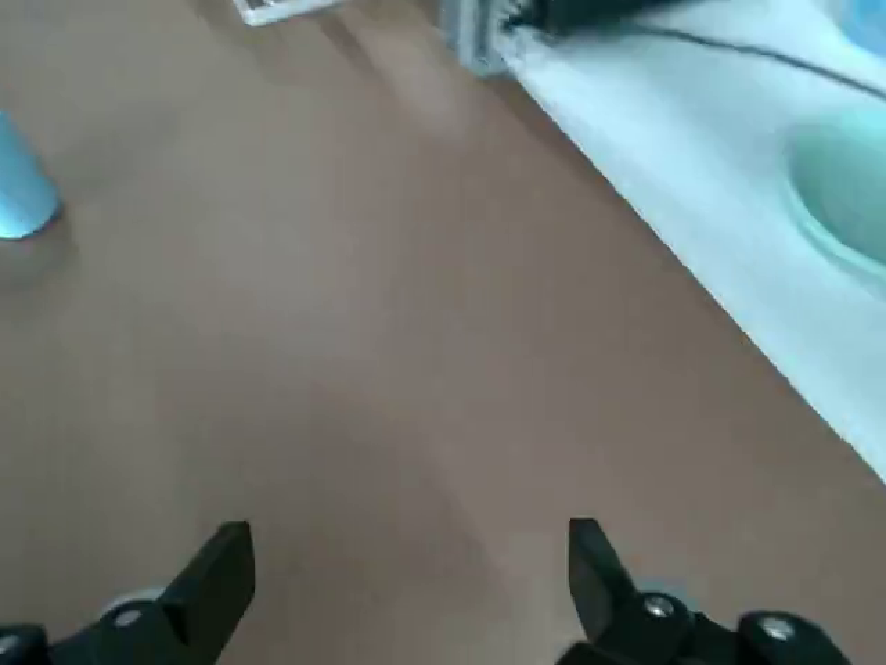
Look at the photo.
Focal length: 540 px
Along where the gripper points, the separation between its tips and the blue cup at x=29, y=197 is 26.3 cm.
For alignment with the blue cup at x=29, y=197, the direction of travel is left.
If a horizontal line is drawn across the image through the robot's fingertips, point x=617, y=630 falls below it.
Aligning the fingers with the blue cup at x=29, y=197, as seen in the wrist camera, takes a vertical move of 12.9 cm up.
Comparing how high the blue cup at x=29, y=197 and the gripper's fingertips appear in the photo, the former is higher.
